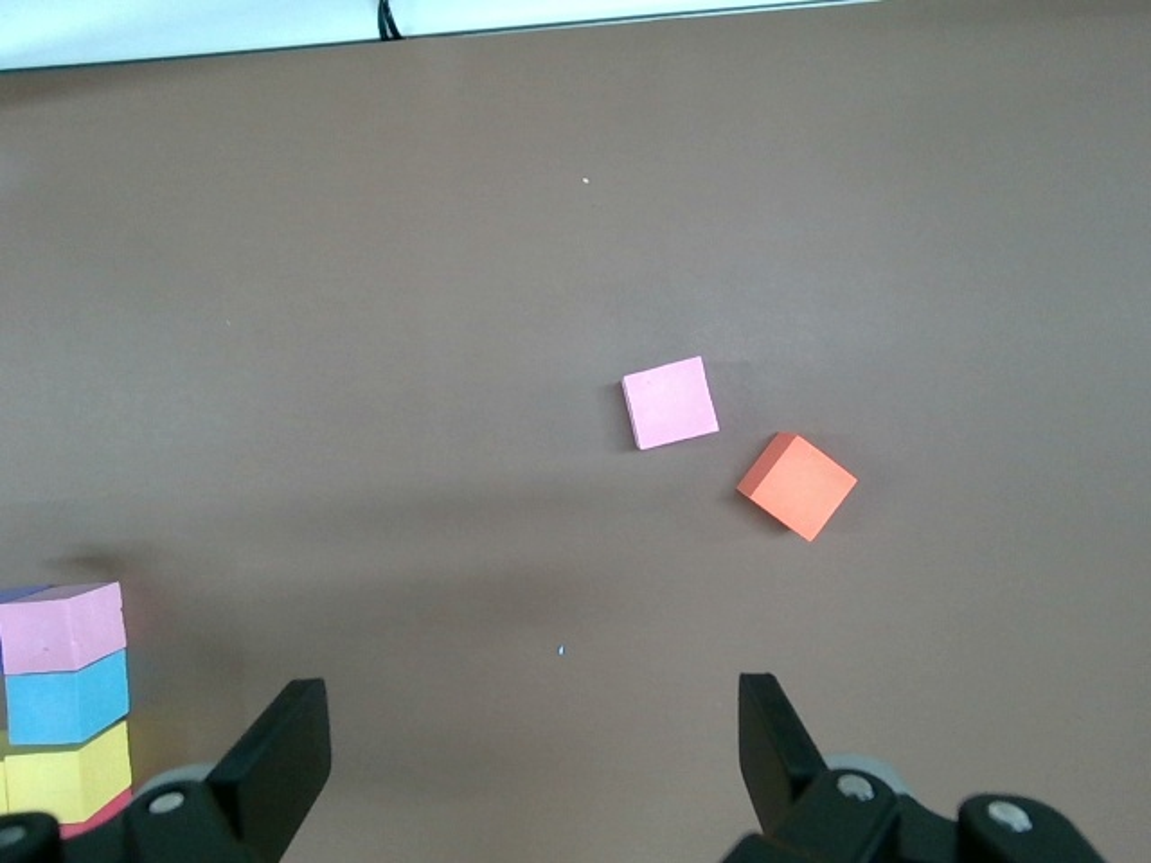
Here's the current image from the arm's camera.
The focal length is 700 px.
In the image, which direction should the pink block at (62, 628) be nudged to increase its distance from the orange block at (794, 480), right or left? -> Left.
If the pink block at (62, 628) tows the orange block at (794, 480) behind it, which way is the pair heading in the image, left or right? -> Left.
